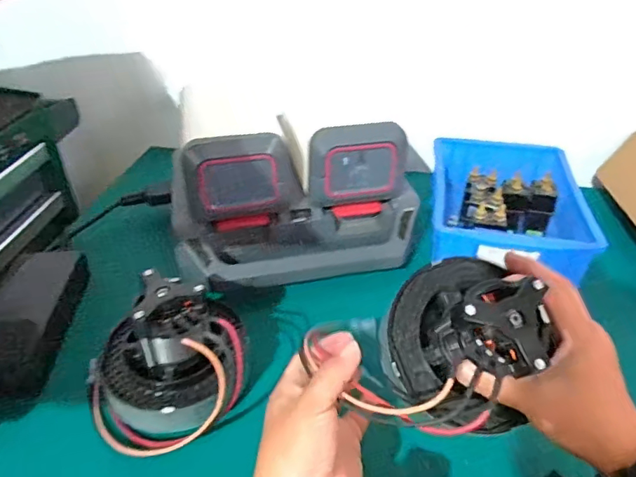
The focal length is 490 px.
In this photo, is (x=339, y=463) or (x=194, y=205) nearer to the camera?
(x=339, y=463)

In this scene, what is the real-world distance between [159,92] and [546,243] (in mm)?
636

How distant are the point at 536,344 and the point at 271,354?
0.267 metres

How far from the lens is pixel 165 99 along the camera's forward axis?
32.28 inches

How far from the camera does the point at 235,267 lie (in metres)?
0.527

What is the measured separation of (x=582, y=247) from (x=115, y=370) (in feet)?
1.555

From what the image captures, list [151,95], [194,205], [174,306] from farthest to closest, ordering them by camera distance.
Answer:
[151,95] → [194,205] → [174,306]

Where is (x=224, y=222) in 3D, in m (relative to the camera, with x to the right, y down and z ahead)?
(-0.101, -0.017, 0.533)

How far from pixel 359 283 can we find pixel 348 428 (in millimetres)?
255

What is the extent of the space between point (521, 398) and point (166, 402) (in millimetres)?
263

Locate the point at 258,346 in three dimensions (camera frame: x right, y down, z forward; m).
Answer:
(-0.059, 0.108, 0.489)

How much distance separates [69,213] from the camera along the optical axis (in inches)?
28.76

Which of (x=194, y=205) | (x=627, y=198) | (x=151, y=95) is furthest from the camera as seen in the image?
(x=151, y=95)

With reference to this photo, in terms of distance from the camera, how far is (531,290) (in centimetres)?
31.2

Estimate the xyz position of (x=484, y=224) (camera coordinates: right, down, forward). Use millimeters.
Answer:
(184, -16, 541)

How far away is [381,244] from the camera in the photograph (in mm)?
565

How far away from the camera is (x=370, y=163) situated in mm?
537

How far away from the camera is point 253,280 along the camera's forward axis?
53.1cm

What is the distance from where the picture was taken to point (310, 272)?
1.809ft

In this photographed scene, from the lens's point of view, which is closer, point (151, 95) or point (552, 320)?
point (552, 320)

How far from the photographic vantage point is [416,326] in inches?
14.36

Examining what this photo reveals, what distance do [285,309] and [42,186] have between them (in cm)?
41.6

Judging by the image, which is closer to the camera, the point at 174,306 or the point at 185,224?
the point at 174,306
